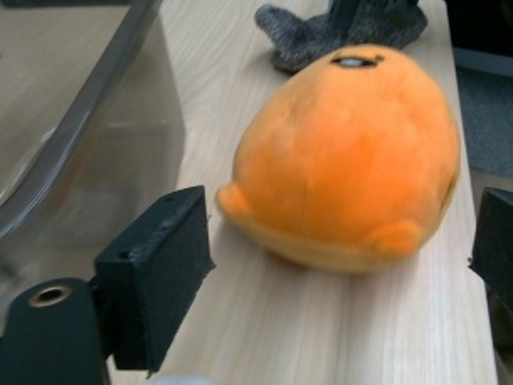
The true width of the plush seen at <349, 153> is 11.6 cm.
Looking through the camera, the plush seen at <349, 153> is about 17.1 cm away.
